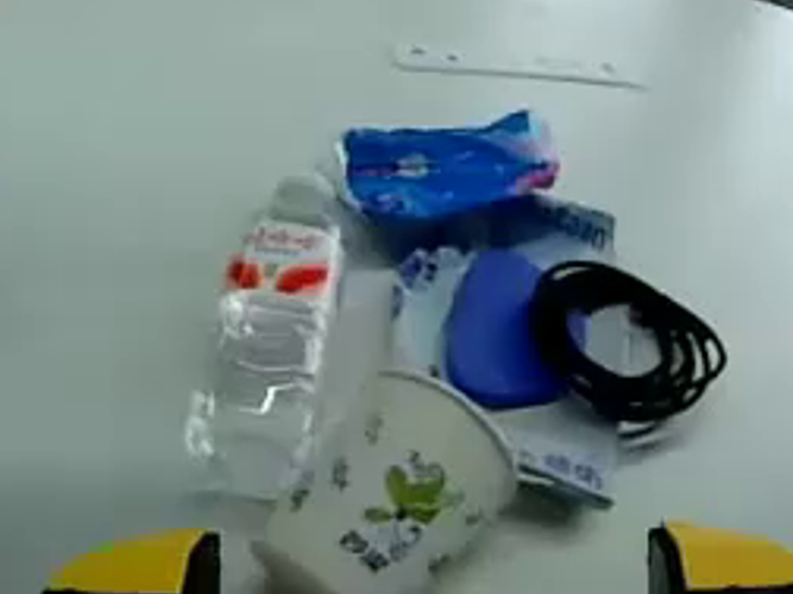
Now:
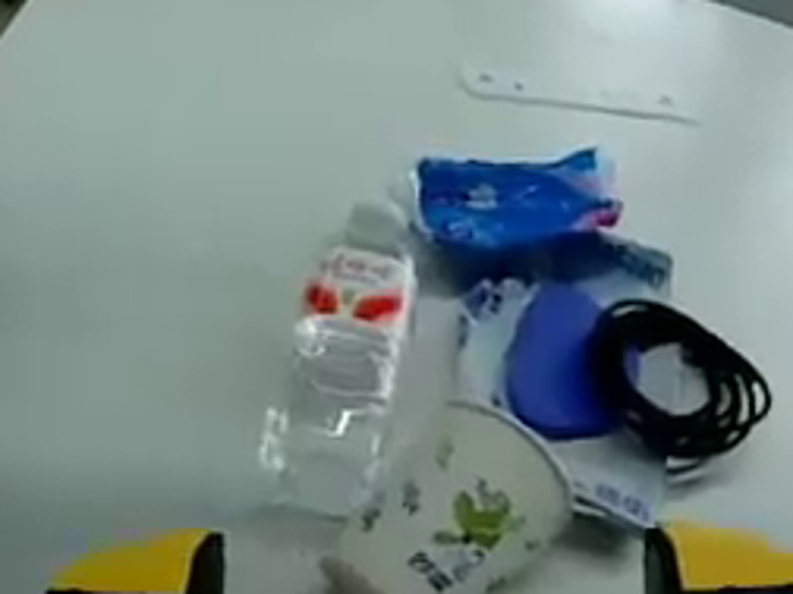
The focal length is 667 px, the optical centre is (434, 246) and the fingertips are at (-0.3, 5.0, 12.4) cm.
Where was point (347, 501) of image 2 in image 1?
[277, 482]
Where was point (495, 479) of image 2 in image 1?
[429, 450]
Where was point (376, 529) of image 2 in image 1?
[304, 509]
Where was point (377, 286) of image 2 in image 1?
[301, 257]
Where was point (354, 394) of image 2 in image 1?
[279, 369]
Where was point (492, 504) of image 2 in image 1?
[426, 477]
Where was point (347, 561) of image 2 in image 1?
[277, 544]
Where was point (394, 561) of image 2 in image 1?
[325, 541]
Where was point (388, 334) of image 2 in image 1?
[314, 306]
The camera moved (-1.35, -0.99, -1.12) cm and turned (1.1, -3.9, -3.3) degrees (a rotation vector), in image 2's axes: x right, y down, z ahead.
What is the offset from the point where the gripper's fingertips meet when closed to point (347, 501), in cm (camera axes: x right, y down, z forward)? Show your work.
Same point in image 1: (277, 482)
Lens distortion: too large to triangulate
Depth by eye ≈ 27.0 cm
Right of the camera ≈ -3.7 cm
Down from the camera ≈ 11.0 cm
From the fingertips = (right, down, depth) − fingertips = (-3.7, 11.0, 27.0) − (-0.3, 5.0, 12.4) = (-3.4, 6.0, 14.6) cm
Between the fingers? no
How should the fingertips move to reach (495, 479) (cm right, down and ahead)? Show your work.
Same point in image 1: (429, 450)
Lens distortion: too large to triangulate
Depth by eye ≈ 22.9 cm
Right of the camera ≈ 2.2 cm
Down from the camera ≈ 8.4 cm
From the fingertips = (right, down, depth) − fingertips = (2.2, 8.4, 22.9) − (-0.3, 5.0, 12.4) = (2.5, 3.4, 10.5) cm
Between the fingers? no
